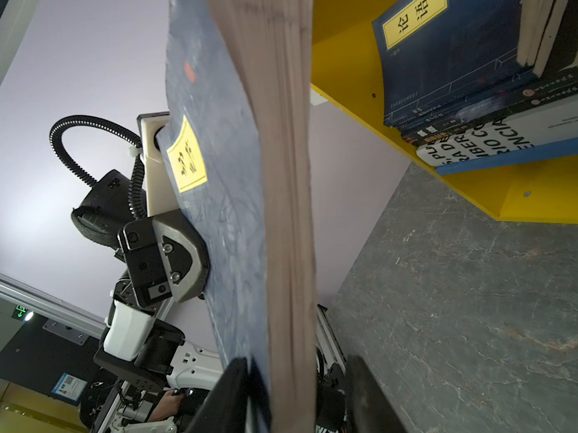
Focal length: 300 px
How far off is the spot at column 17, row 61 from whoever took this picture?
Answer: 667 mm.
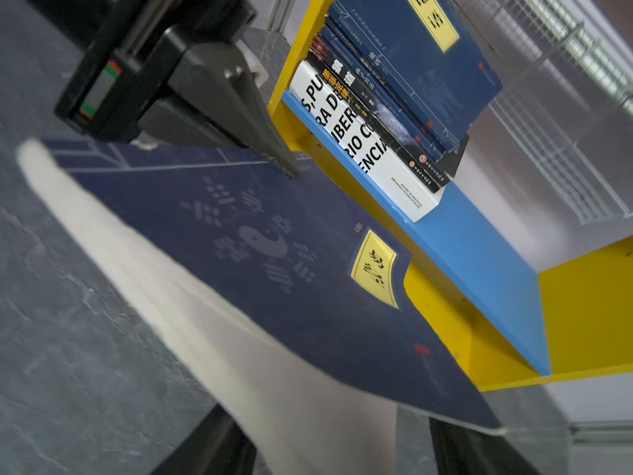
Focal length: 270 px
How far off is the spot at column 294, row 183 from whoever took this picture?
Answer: 164 mm.
